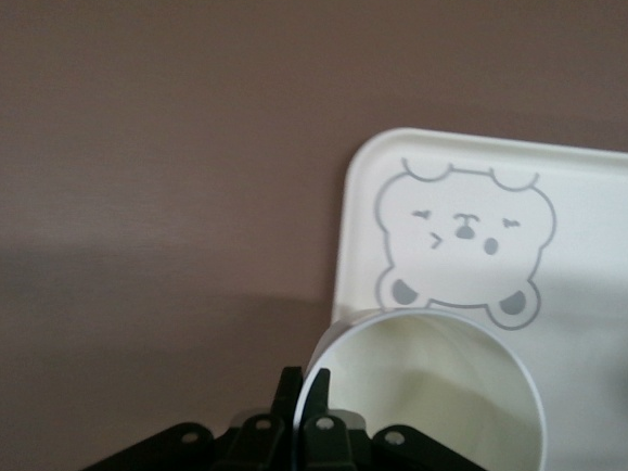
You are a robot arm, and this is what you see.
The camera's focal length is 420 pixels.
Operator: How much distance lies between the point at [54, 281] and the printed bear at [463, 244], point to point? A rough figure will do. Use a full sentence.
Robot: From the point at [54, 281] to the printed bear at [463, 244] it is 0.23 meters.
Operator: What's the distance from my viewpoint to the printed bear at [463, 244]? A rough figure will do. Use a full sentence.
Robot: Measured from the camera, the printed bear at [463, 244] is 0.23 meters away.
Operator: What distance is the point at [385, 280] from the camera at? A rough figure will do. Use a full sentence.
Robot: Judging by eye, the point at [385, 280] is 0.23 meters from the camera.
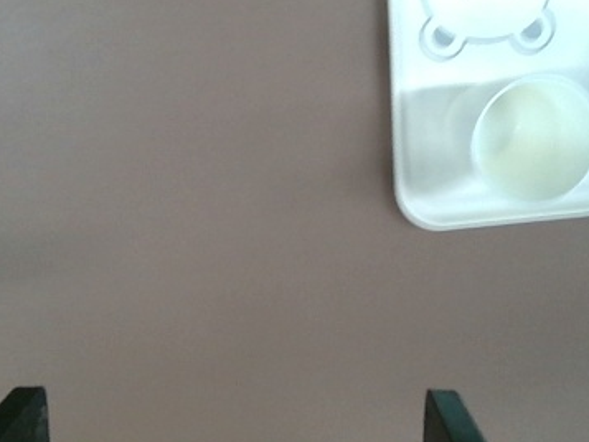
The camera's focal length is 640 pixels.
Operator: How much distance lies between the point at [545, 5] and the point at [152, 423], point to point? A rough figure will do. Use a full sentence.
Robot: From the point at [545, 5] to the point at [152, 423] it is 0.41 meters.
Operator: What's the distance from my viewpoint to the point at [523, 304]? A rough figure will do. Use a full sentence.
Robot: Measured from the camera, the point at [523, 304] is 0.49 meters away.
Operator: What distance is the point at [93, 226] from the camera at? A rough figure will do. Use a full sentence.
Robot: Judging by eye, the point at [93, 226] is 0.45 meters from the camera.
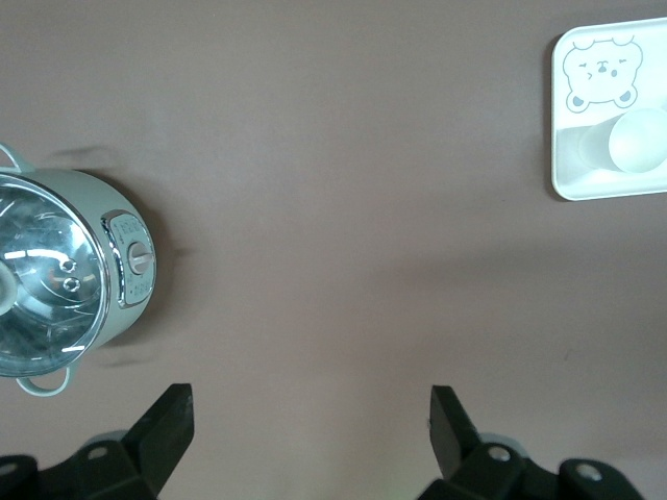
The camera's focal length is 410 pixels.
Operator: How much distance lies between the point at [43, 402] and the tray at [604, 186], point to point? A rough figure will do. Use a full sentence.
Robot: From the point at [43, 402] to the tray at [604, 186] it is 0.90 meters.
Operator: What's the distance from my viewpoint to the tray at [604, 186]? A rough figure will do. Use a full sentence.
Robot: Measured from the camera, the tray at [604, 186] is 0.55 meters away.
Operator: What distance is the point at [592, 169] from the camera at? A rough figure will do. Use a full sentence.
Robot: Judging by eye, the point at [592, 169] is 0.55 meters from the camera.
